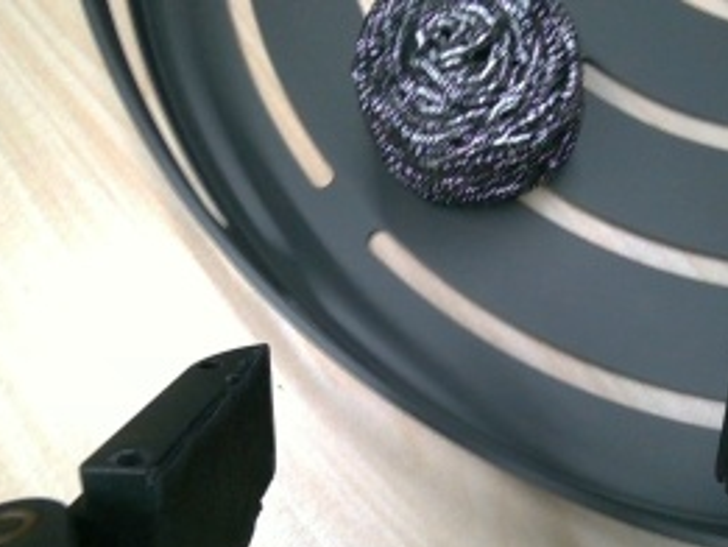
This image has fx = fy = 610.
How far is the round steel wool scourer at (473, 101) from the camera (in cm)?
15.0
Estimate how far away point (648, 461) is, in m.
0.168
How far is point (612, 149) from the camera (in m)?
0.179
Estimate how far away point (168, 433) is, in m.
0.069
